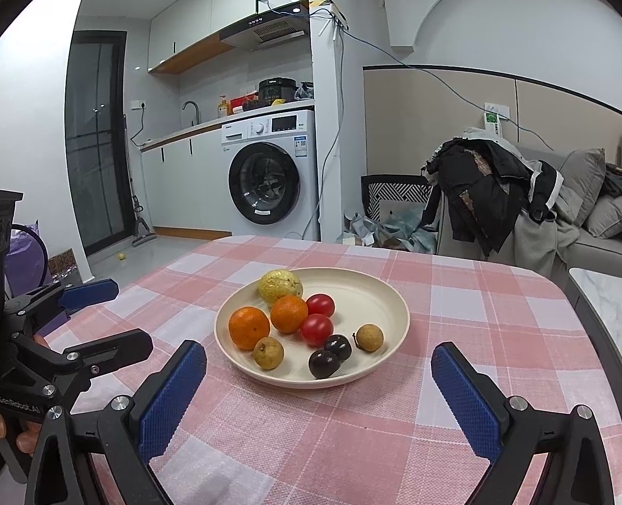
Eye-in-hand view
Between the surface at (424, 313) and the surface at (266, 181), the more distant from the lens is the surface at (266, 181).
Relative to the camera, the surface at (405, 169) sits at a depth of 7.2 feet.
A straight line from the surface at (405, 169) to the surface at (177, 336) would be 7.5 feet long.
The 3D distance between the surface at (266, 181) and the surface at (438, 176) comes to 4.1 feet.
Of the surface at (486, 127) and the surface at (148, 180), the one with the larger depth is the surface at (148, 180).
